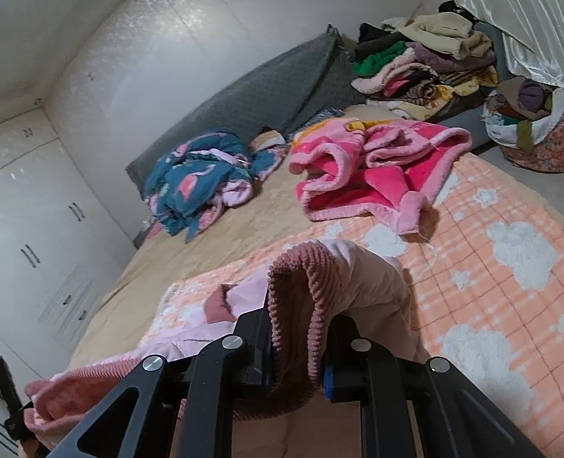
**Can you tell how far the spot at pixel (391, 26) is from the camera? Round it.**
roughly 1.3 metres

**Can you tell how far the spot at pixel (496, 239) is from the camera? Round it.**
roughly 0.3 metres

**Can you tell how far the spot at pixel (181, 31) is from the camera? Round it.**
roughly 1.7 metres

